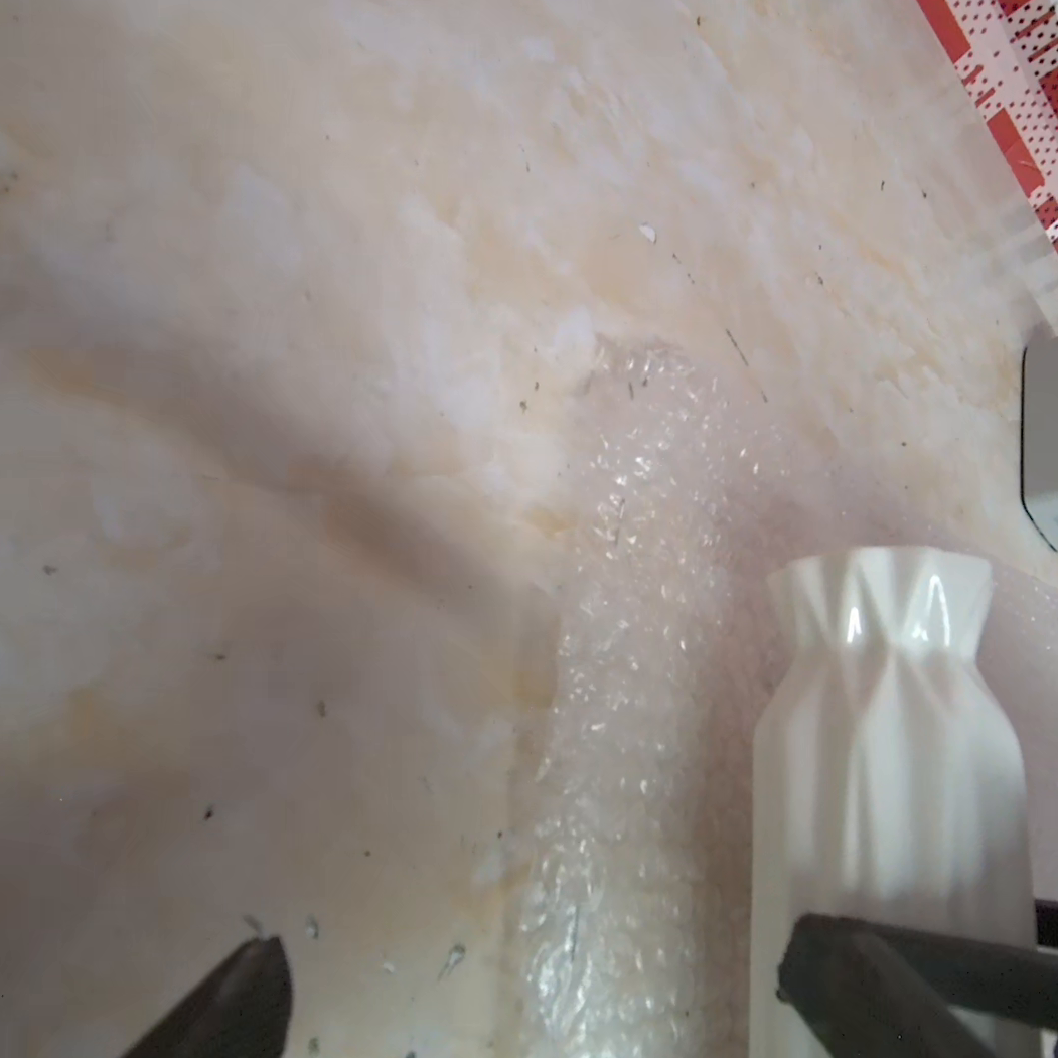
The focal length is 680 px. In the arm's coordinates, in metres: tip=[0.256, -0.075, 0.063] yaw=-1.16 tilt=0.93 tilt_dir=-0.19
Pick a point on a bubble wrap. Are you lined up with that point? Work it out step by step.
Bubble wrap: at (709, 491)
Spot straight below the gripper: (395, 918)
Gap right in the image ≈ 0.096 m
Gap up in the image ≈ 0.107 m
Image right, in the arm's axes = (cos(yaw), sin(yaw)) = (cos(-1.16), sin(-1.16)) = (0.399, -0.917)
Image up, in the arm's axes = (-sin(yaw), cos(yaw)) = (0.917, 0.399)
Move = gap right × image right + gap up × image up = 0.096 × (0.399, -0.917) + 0.107 × (0.917, 0.399) = (0.136, -0.045) m
New position = tip + move = (0.256, -0.075) + (0.136, -0.045) = (0.392, -0.120) m
Distance to move = √(0.136² + (-0.045)²) = 0.143 m
Lined up (within 0.02 m)? 0.143 ≥ 0.02, so no
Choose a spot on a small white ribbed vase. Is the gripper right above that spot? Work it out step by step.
Small white ribbed vase: at (890, 793)
Spot straight below the gripper: (395, 918)
Gap right in the image ≈ 0.079 m
Gap up in the image ≈ 0.023 m
Image right, in the arm's axes = (cos(yaw), sin(yaw)) = (cos(-1.16), sin(-1.16)) = (0.399, -0.917)
Image up, in the arm's axes = (-sin(yaw), cos(yaw)) = (0.917, 0.399)
Move = gap right × image right + gap up × image up = 0.079 × (0.399, -0.917) + 0.023 × (0.917, 0.399) = (0.053, -0.063) m
New position = tip + move = (0.256, -0.075) + (0.053, -0.063) = (0.309, -0.138) m
Distance to move = √(0.053² + (-0.063)²) = 0.082 m
Lined up (within 0.02 m)? 0.082 ≥ 0.02, so no
